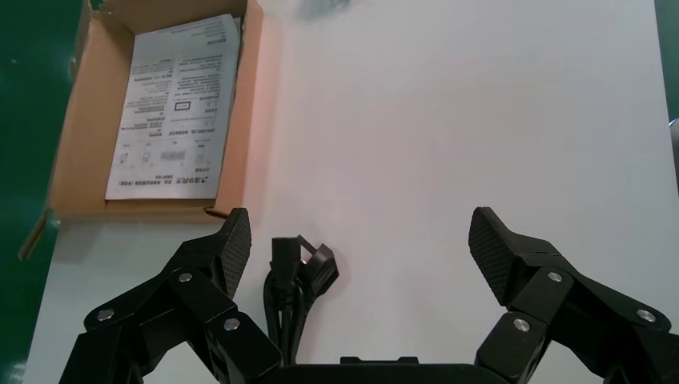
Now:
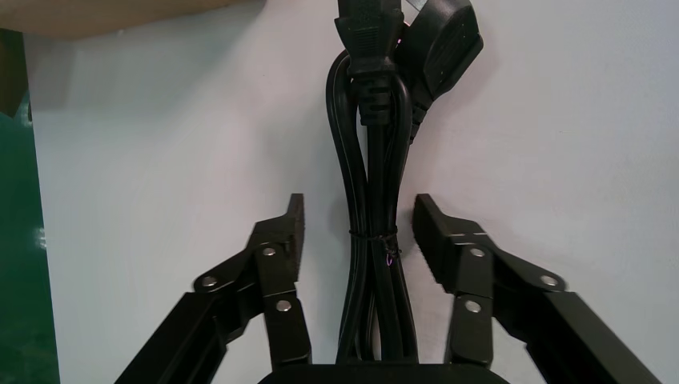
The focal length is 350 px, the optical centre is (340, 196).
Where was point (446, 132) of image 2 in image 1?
[325, 310]
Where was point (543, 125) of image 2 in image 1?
[371, 312]
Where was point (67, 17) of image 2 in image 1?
[111, 216]
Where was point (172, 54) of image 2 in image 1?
[172, 242]
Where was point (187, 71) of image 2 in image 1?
hidden
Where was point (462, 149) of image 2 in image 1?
[333, 320]
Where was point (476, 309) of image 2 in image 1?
on the gripper
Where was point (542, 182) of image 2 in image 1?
[371, 342]
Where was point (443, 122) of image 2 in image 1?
[324, 305]
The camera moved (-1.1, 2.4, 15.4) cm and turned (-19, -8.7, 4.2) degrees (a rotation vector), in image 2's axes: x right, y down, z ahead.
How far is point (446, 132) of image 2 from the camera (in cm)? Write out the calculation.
Match in image 1: (325, 310)
Lens distortion: small
With the camera's turn undone = (325, 310) rotated by (19, 8.7, -4.2) degrees = (382, 189)
Disparity in x = 382 − 446 = -64 px
Pixels from centre = 382 − 340 = 42 px
Depth = (focal length × move right − pixels from centre × move ahead) / disparity = (350 × (-1.1) − 42 × 15.4) / (-64) = (-385 − 646.8) / (-64) = -1031.8 / (-64) = 16.1 cm
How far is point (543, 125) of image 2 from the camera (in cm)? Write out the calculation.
Match in image 1: (371, 312)
Lens distortion: small
With the camera's turn undone = (371, 312) rotated by (19, 8.7, -4.2) degrees = (427, 189)
Disparity in x = 427 − 543 = -116 px
Pixels from centre = 427 − 340 = 87 px
Depth = (focal length × move right − pixels from centre × move ahead) / disparity = (350 × (-1.1) − 87 × 15.4) / (-116) = (-385 − 1339.8) / (-116) = -1724.8 / (-116) = 14.9 cm
